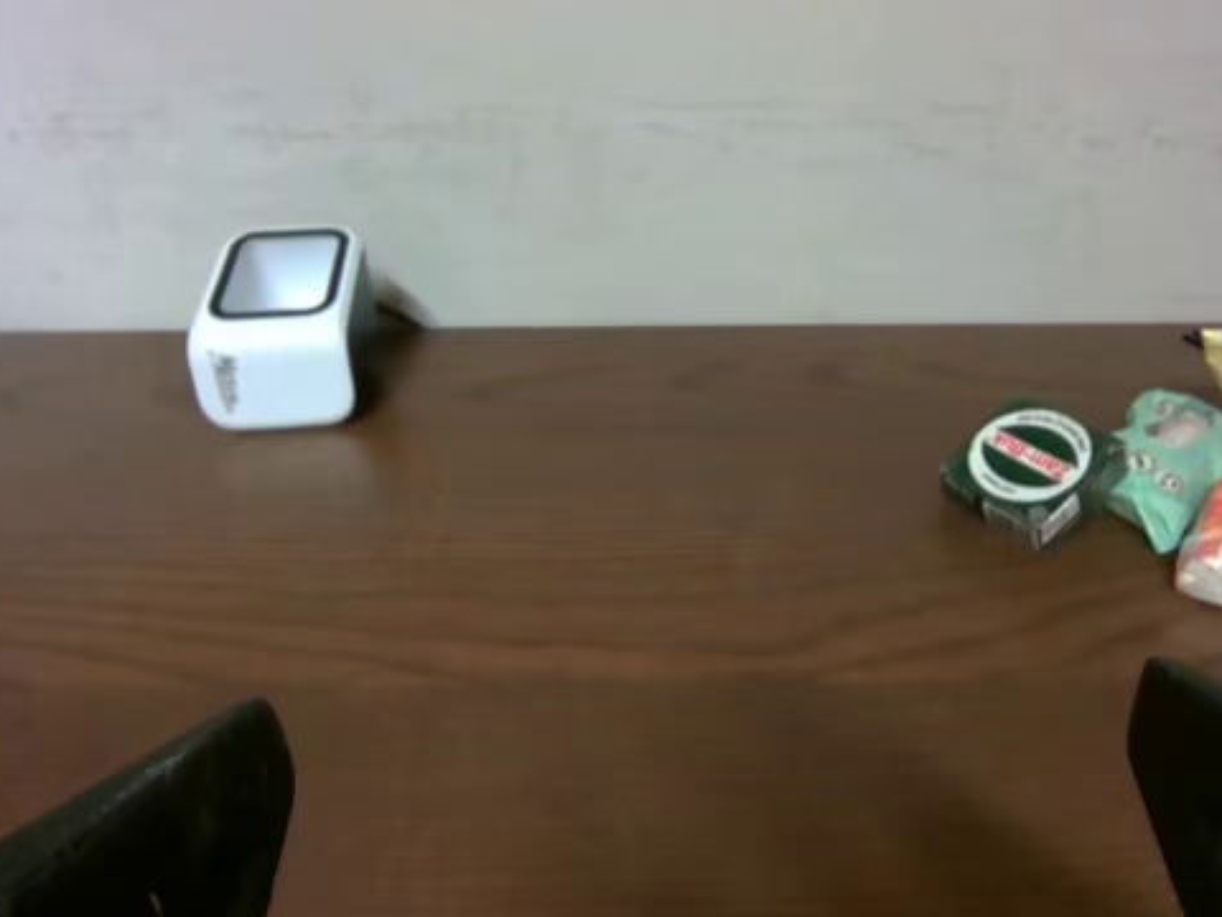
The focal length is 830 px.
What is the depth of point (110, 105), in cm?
53.2
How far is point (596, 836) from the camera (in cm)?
26.4
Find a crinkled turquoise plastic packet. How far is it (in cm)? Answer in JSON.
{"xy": [1195, 447], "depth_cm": 41.1}
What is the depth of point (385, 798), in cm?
27.5
